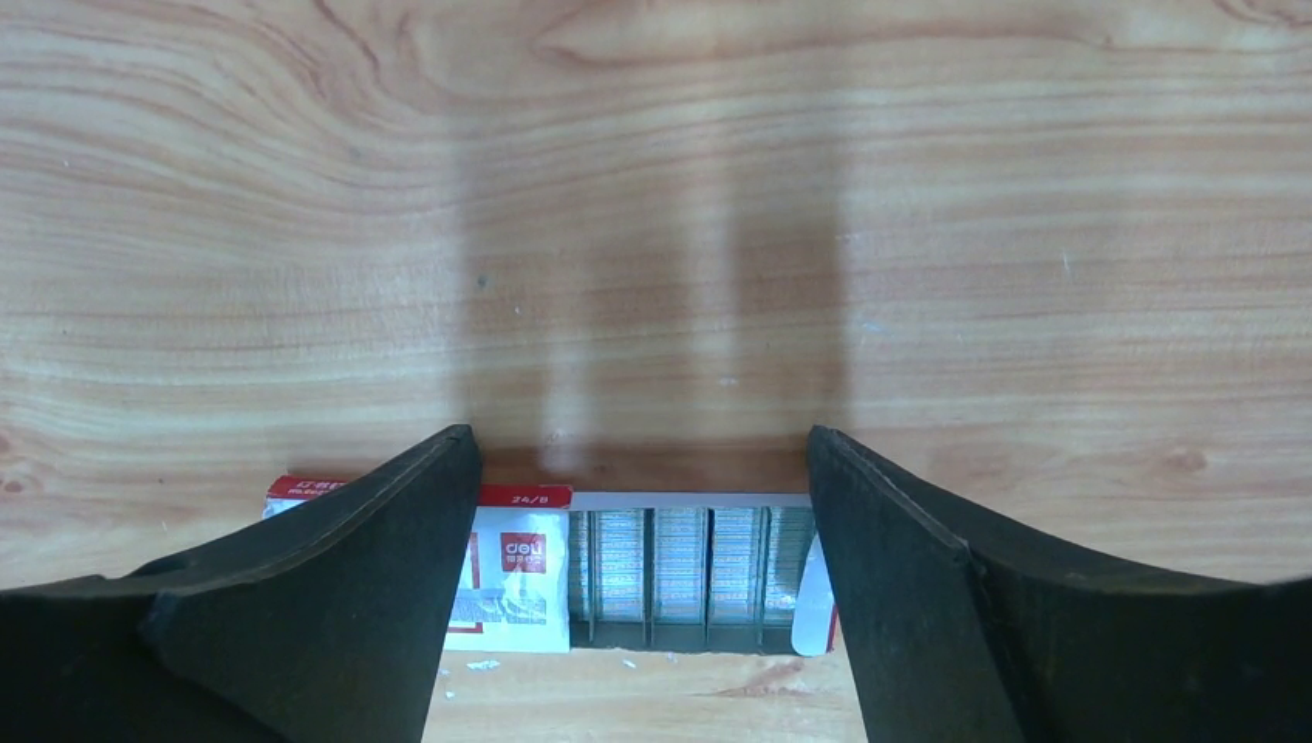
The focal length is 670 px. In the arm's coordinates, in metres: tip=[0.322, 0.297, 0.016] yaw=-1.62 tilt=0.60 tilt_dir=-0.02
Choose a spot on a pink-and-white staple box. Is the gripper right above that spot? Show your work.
Pink-and-white staple box: at (511, 573)
Spot straight below the gripper: (623, 443)
Error right in the picture ≈ -0.025 m
Error up in the picture ≈ -0.026 m
Picture right, in the arm's axes = (cos(yaw), sin(yaw)) = (cos(-1.62), sin(-1.62)) = (-0.049, -0.999)
Picture up, in the arm's axes = (-sin(yaw), cos(yaw)) = (0.999, -0.049)
Move = error right × picture right + error up × picture up = -0.025 × (-0.049, -0.999) + (-0.026) × (0.999, -0.049) = (-0.025, 0.026) m
New position = tip + move = (0.322, 0.297) + (-0.025, 0.026) = (0.297, 0.323) m
Length of the move = √((-0.025)² + 0.026²) = 0.036 m
Lined up (within 0.02 m)? 0.036 ≥ 0.02, so no
